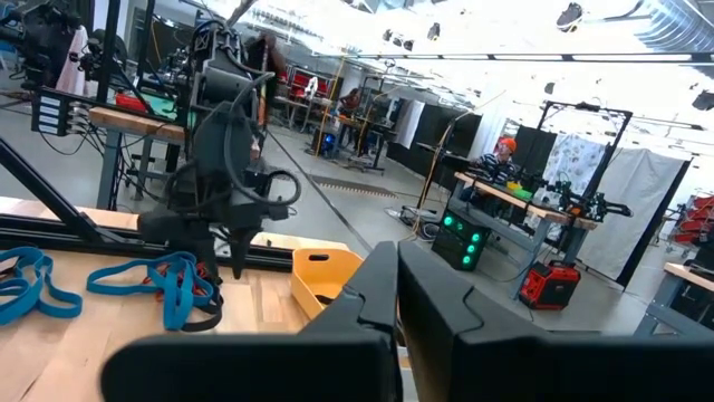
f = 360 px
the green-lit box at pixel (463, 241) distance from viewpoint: 3.50 meters.
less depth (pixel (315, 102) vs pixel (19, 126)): Pixel (19, 126).
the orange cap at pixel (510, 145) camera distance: 3.75 meters.
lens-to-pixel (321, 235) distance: 3.19 meters.
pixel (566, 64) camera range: 4.64 meters.
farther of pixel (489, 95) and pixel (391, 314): Pixel (489, 95).
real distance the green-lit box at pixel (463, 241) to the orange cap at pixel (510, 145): 1.14 meters.
